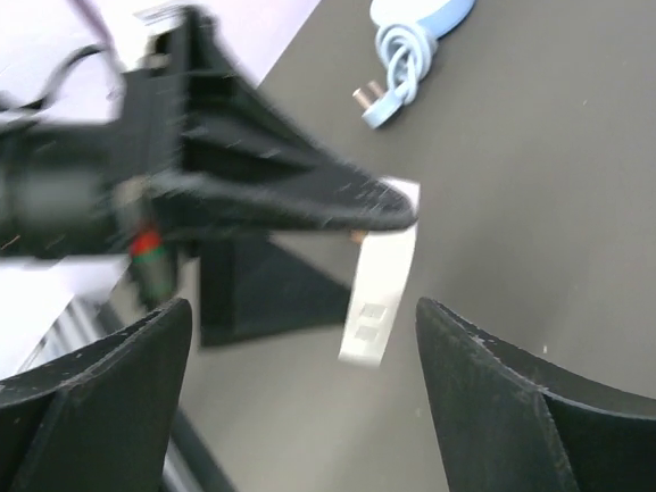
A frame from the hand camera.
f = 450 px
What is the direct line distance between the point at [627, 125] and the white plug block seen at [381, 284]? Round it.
0.27 meters
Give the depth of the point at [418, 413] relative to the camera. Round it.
0.31 meters
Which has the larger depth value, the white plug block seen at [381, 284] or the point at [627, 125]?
the point at [627, 125]
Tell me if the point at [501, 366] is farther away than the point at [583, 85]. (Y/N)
N
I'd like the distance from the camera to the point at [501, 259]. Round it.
0.32 meters
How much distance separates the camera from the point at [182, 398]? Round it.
0.43 meters
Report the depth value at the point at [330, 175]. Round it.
0.15 meters
